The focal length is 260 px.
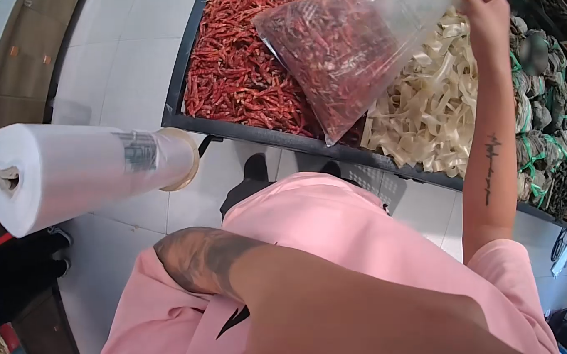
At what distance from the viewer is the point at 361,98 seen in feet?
1.30

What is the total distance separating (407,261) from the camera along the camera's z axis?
0.673 ft

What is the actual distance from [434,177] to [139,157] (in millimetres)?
592

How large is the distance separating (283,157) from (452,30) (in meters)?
1.09

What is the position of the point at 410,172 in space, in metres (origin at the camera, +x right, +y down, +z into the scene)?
(0.287, -0.014, 0.524)

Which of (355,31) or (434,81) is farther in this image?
(434,81)

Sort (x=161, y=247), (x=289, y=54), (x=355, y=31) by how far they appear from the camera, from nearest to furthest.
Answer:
1. (x=161, y=247)
2. (x=355, y=31)
3. (x=289, y=54)

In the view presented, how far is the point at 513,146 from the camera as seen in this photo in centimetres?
22.5

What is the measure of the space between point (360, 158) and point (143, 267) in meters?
0.44

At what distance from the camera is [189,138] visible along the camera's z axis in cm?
40.0

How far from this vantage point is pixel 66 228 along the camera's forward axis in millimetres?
1388

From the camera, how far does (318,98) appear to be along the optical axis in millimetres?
414

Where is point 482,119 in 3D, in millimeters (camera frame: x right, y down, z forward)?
(259, -81, 251)

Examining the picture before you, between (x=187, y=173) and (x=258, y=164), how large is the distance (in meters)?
1.02

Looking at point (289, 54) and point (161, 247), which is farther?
point (289, 54)

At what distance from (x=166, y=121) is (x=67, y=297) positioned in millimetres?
2275

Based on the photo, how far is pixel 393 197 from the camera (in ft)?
4.75

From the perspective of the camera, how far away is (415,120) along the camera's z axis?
465 millimetres

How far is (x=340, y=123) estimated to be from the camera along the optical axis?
440 mm

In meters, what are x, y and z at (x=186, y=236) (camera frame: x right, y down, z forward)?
(-0.085, 0.052, 0.209)

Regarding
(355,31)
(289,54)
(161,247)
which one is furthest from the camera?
(289,54)

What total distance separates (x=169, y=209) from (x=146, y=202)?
164mm
